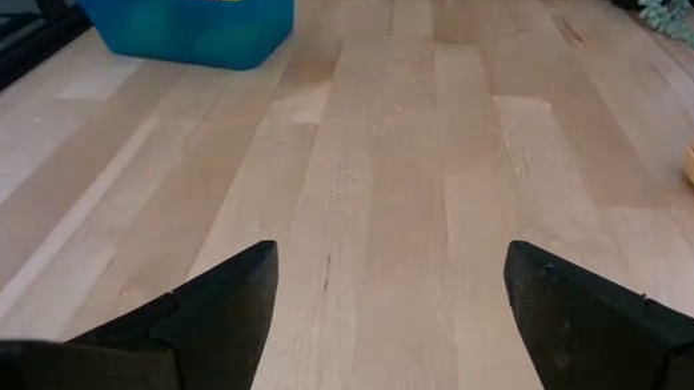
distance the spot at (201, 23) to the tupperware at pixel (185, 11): 0.016m
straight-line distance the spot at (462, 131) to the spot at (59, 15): 0.440m
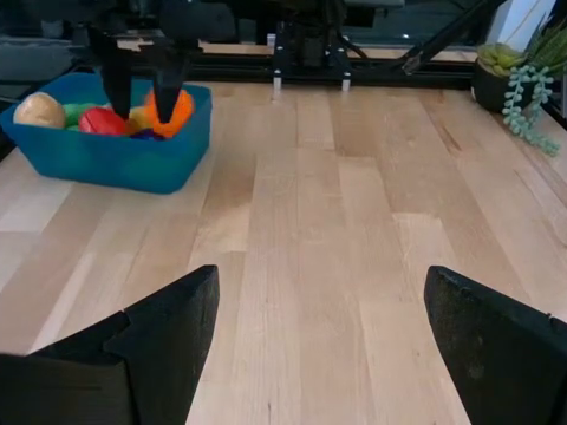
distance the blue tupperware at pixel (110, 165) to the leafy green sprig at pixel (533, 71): 0.530m
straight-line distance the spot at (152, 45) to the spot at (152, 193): 0.141m
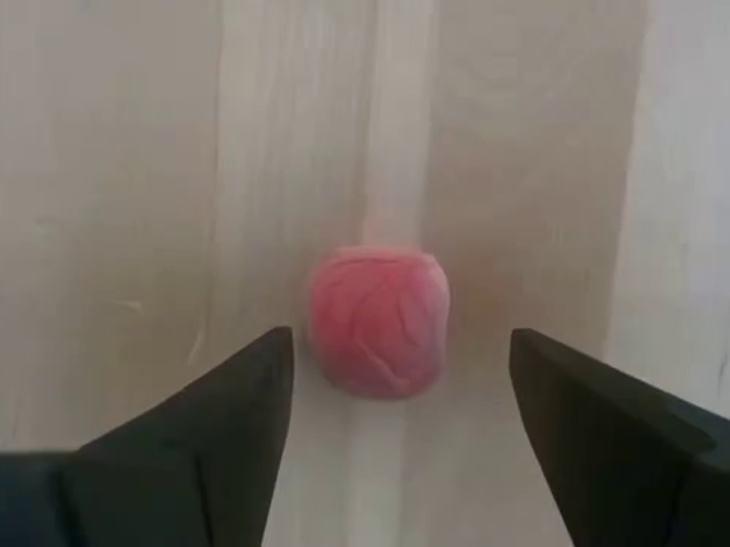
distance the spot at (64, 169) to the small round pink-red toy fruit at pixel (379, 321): 0.082m
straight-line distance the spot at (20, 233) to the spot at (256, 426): 0.079m
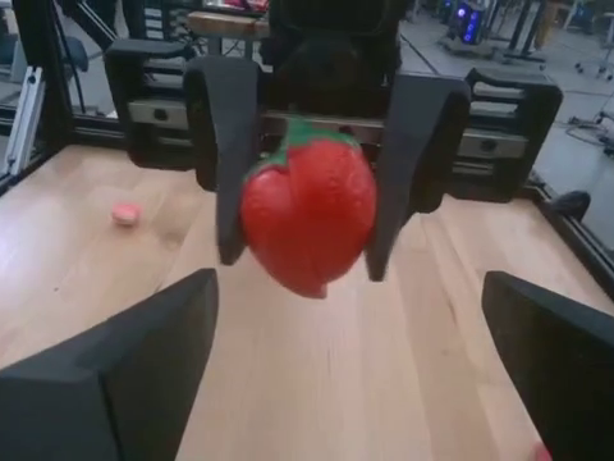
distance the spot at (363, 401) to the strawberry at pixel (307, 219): 0.256m
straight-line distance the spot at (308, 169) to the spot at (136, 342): 0.064m
